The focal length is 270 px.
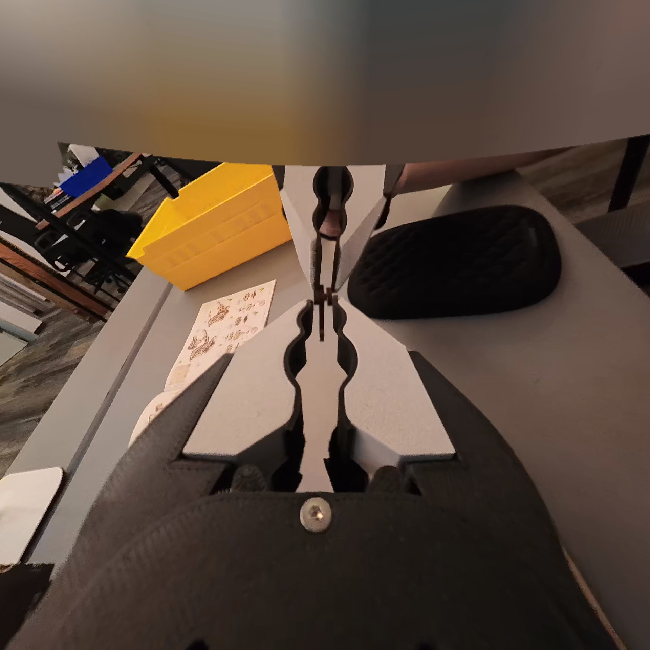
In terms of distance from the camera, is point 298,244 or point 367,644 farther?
point 298,244

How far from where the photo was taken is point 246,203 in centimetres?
38.5

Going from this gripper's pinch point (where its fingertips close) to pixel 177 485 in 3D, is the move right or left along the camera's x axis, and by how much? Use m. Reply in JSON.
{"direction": "left", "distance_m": 0.031}

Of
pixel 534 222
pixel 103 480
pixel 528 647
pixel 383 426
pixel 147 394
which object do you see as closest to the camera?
pixel 528 647

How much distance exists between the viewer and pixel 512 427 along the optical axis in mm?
175

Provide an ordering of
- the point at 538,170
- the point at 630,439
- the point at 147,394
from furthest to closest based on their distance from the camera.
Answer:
the point at 538,170 > the point at 147,394 > the point at 630,439

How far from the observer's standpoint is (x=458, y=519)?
4.9cm

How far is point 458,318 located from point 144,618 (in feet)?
0.813

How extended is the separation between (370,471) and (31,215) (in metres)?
3.489

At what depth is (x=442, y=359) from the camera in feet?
0.726

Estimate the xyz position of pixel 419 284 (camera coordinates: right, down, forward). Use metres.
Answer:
(0.087, -0.037, 0.252)

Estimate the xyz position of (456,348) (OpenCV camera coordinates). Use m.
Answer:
(0.107, 0.019, 0.222)

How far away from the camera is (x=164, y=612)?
4.0 centimetres

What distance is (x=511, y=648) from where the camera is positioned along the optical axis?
37 millimetres

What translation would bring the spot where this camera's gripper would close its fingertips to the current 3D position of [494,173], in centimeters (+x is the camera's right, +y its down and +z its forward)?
(19.8, -16.2, 16.5)

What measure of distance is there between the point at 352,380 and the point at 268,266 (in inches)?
14.68

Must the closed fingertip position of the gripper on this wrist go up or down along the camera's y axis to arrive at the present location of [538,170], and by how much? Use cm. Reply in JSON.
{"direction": "up", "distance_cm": 73.3}

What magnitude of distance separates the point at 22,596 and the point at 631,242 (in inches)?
27.95

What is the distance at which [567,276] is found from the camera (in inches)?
8.57

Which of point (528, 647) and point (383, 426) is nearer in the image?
point (528, 647)

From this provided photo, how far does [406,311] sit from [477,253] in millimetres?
81

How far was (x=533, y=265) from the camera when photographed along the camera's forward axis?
0.703 feet

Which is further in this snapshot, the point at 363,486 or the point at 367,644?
the point at 363,486

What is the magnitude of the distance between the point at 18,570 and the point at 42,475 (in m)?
0.150

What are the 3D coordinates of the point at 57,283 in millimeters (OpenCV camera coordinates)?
(-1896, -294, 1934)

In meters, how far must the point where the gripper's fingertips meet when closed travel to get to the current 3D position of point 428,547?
0.120

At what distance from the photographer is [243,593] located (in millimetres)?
41
